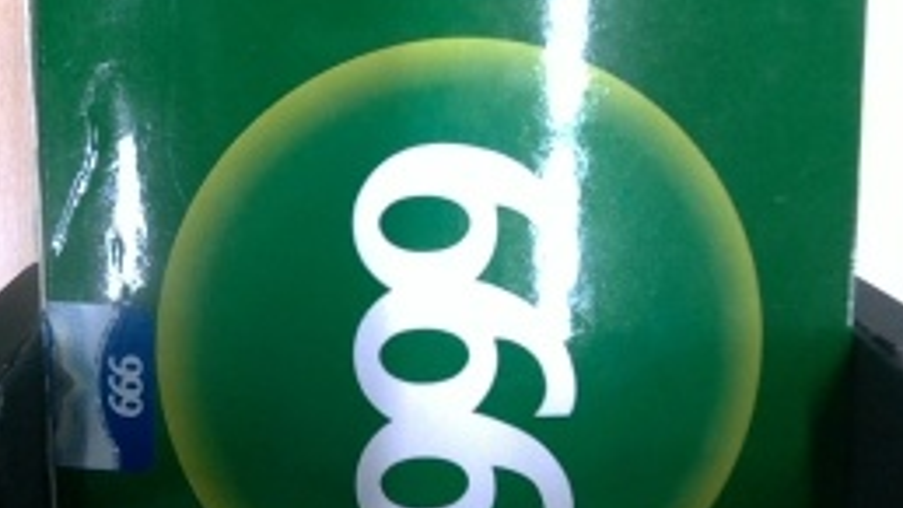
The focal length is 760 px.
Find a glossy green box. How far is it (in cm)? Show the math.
Pixel: (449, 92)
Edges: (43, 259), (848, 259)
Size in the image = 848 − 43 = 805 px
Physical size ≈ 7.7 cm
Distance = focal length × physical size ÷ size in the image = 760 × 7.7 ÷ 805 = 7.3 cm
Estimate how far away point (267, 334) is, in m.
0.072
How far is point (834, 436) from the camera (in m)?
0.076
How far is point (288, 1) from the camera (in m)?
0.068
